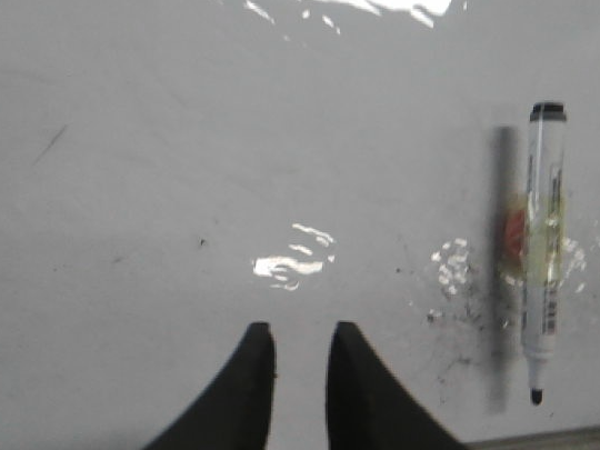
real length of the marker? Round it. roughly 0.14 metres
